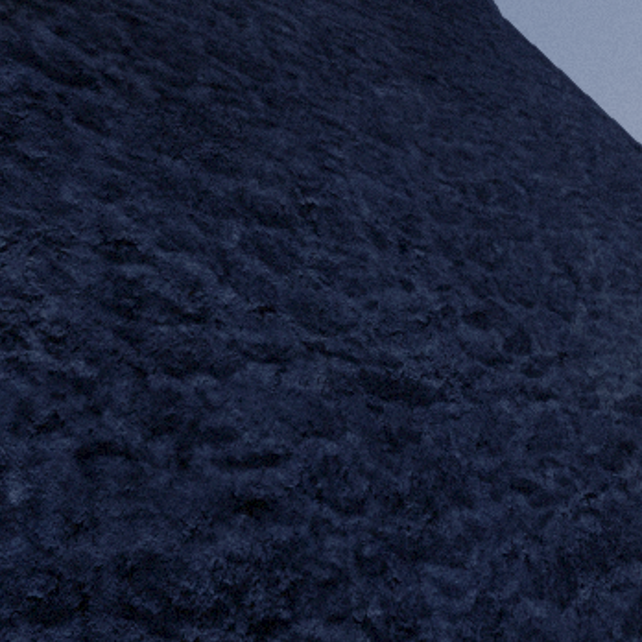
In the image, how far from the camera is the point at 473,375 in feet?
9.72

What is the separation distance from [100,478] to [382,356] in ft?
4.43

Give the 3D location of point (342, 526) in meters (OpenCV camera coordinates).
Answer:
(0.07, 0.75, 2.17)

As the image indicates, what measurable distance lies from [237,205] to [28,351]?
43.6 inches

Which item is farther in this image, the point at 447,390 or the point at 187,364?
the point at 447,390

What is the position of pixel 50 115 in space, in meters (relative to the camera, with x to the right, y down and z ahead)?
(-1.03, -0.78, 2.16)

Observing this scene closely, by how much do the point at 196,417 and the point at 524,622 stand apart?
162cm

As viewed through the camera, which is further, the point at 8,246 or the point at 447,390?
the point at 447,390

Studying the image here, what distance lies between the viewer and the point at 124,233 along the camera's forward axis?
213 cm

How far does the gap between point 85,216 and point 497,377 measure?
6.88 feet

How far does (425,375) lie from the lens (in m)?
2.76

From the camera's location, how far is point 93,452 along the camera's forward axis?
68.9 inches

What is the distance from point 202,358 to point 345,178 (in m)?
1.38

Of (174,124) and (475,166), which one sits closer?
(174,124)

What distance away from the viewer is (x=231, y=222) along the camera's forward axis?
246 cm

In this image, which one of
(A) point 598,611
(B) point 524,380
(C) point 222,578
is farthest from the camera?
(B) point 524,380

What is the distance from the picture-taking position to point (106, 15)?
2535 millimetres

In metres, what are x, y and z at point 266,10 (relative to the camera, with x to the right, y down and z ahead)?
(-0.31, -1.70, 3.24)

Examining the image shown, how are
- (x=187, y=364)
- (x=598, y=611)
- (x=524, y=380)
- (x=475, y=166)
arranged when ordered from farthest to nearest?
(x=475, y=166) > (x=524, y=380) > (x=598, y=611) > (x=187, y=364)

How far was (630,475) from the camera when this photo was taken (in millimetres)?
3254

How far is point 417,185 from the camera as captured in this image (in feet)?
11.1

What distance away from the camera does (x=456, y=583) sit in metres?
2.37

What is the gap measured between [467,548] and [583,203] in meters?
2.70
